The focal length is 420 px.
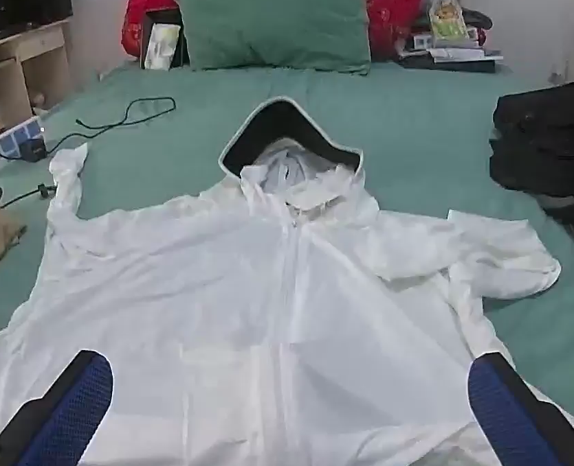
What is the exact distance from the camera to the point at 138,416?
313 mm

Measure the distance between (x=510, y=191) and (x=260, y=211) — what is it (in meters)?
0.395

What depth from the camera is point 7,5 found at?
1.592m

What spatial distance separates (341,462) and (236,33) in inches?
52.09

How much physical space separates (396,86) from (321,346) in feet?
3.036

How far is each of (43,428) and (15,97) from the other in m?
2.168

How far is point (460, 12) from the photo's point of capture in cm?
132.2

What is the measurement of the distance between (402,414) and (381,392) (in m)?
0.029

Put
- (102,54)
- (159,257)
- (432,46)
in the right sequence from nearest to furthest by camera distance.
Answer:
1. (159,257)
2. (432,46)
3. (102,54)

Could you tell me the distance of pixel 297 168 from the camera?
2.282ft

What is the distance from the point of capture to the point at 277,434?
10.58 inches

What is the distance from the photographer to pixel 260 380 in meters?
0.302

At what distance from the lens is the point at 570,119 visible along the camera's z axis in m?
0.620

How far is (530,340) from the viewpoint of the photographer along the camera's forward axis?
36.9 centimetres

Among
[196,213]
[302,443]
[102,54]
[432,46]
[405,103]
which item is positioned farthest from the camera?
[102,54]

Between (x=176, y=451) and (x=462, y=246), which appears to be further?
(x=462, y=246)

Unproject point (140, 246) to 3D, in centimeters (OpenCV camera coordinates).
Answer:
(-18.7, 1.7, 52.0)

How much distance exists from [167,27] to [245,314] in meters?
1.370

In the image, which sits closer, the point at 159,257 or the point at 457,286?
the point at 457,286

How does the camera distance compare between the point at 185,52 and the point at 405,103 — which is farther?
the point at 185,52

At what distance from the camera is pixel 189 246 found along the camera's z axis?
516 mm

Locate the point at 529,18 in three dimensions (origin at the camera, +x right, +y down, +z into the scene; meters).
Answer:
(1.257, -1.122, 1.734)

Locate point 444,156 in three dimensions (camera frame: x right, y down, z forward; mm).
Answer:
(284, -140, 723)
